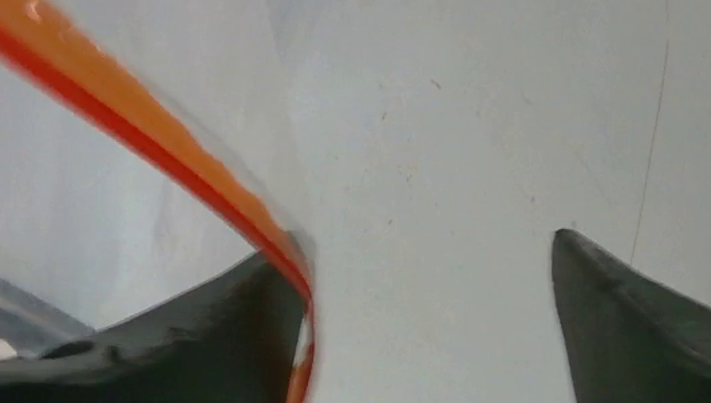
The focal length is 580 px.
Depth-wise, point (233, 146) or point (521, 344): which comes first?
point (521, 344)
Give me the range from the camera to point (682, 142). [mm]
around 252 mm
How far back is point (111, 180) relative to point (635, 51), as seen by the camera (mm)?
around 220 mm
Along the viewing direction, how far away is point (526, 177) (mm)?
around 295 mm
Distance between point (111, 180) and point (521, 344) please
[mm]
around 344 mm
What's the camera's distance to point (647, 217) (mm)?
around 262 mm
